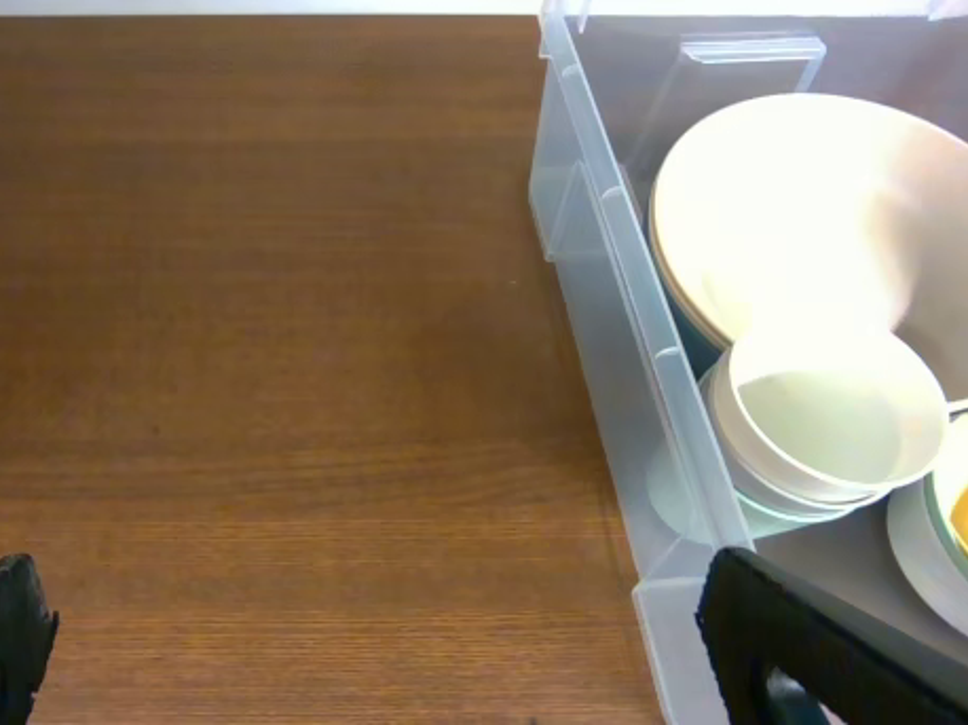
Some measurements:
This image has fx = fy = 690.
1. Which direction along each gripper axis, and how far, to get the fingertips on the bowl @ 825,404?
17.1 cm to the right, 6.4 cm down and 15.6 cm forward
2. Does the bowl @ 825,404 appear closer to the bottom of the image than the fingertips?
No
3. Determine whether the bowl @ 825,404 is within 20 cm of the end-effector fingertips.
No
